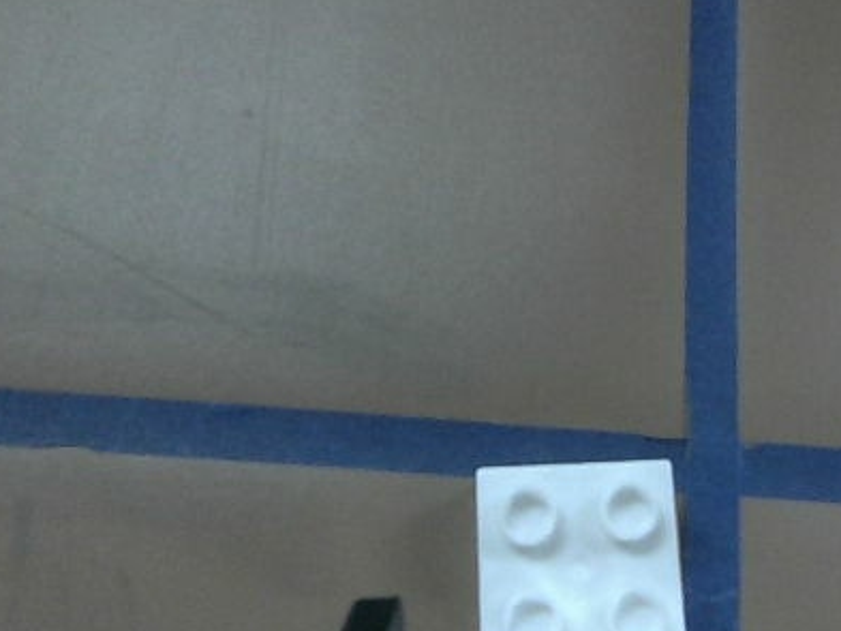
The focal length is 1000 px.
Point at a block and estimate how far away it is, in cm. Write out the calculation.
Pixel: (578, 542)
Opposite edges: (481, 574), (680, 565)
Span in pixels = sqrt((680 - 481)^2 + (574 - 565)^2) = 199 px
Real span ≈ 3.2 cm
Depth = focal length * real span / span in pixels = 1000 * 3.2 / 199 = 16.1 cm
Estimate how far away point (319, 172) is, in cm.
19.3
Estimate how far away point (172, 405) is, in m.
0.179
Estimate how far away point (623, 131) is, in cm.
20.0
